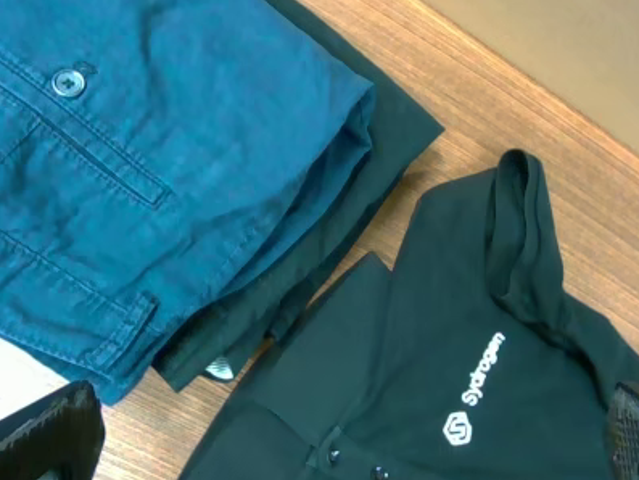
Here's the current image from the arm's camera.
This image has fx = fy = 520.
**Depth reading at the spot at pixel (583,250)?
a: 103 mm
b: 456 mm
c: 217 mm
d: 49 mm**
b

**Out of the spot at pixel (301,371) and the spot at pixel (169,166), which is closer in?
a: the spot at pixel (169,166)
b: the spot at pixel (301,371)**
a

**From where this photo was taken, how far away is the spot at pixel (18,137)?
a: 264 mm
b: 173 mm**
a

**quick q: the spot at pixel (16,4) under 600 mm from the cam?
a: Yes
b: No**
a

